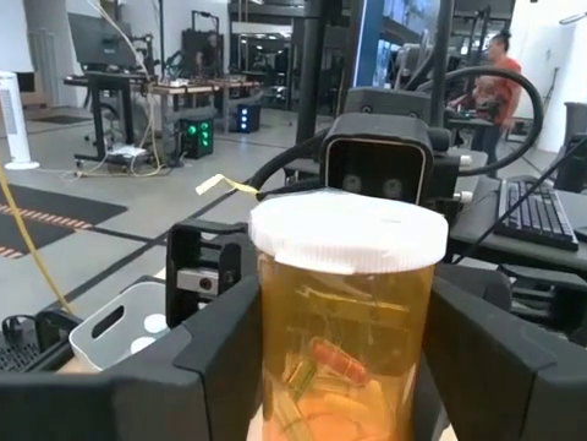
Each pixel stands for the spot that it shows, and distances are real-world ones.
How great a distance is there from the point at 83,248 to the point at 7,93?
2193 mm

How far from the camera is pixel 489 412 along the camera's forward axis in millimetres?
70

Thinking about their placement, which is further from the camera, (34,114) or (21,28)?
(34,114)

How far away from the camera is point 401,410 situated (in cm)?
9.1

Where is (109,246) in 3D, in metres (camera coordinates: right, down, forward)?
(-1.188, 0.171, 2.591)

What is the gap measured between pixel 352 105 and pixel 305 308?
17.8 centimetres

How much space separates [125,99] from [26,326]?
3.642 m

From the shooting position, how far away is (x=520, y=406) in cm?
6.1

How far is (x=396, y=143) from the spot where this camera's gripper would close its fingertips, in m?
0.085

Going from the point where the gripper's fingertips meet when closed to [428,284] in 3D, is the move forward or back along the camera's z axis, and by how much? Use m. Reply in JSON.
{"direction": "back", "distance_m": 0.022}

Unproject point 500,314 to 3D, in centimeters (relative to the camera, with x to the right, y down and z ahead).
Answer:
(4.1, 1.9, 7.7)

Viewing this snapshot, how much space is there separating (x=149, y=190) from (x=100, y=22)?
160.9 centimetres

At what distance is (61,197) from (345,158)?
3.674 meters

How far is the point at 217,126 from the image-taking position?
5.669 meters

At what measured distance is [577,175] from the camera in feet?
6.413

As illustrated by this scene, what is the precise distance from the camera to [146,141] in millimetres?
4302

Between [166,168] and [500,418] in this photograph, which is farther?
[166,168]

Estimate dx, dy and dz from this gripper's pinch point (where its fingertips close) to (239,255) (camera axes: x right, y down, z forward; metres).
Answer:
(-0.037, -0.005, 0.060)

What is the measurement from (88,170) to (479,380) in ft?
14.662

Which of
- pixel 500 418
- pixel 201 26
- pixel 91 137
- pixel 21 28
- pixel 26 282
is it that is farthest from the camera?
pixel 201 26

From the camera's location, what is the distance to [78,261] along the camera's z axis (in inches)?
93.66

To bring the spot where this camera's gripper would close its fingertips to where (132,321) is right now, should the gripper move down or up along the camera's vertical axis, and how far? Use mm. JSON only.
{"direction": "down", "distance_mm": 111}

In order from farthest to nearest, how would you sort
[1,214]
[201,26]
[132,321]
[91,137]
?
1. [201,26]
2. [91,137]
3. [1,214]
4. [132,321]

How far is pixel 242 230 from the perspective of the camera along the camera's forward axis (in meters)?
0.183

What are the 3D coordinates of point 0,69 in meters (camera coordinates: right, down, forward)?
(-2.976, -1.535, 4.102)

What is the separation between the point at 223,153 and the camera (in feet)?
16.497
